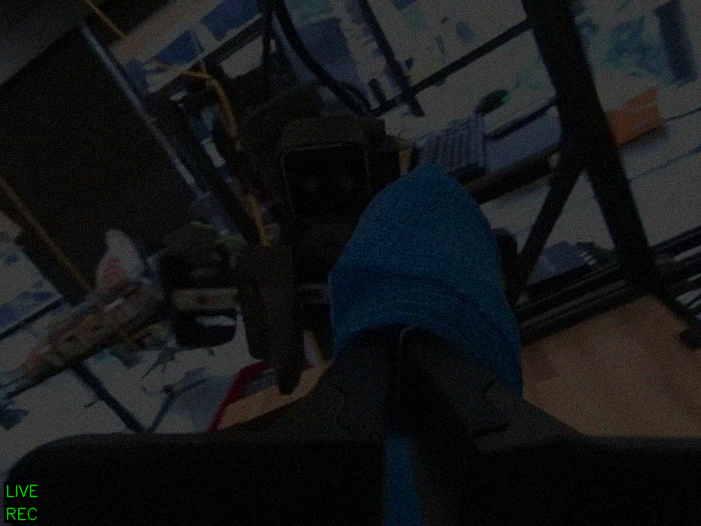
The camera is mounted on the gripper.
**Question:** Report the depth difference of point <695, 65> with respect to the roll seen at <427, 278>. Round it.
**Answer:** roughly 284 centimeters

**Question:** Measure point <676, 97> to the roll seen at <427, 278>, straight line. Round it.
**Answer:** roughly 370 centimeters

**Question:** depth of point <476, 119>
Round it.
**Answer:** roughly 132 centimeters

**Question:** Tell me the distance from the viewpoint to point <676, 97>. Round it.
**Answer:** roughly 301 centimeters

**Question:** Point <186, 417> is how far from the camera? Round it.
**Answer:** roughly 307 centimeters

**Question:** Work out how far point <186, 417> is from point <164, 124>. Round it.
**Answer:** roughly 247 centimeters

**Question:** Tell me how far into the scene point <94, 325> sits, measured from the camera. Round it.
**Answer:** roughly 230 centimeters

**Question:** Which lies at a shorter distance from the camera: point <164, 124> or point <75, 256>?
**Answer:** point <164, 124>

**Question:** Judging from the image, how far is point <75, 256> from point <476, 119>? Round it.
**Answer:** roughly 329 centimeters

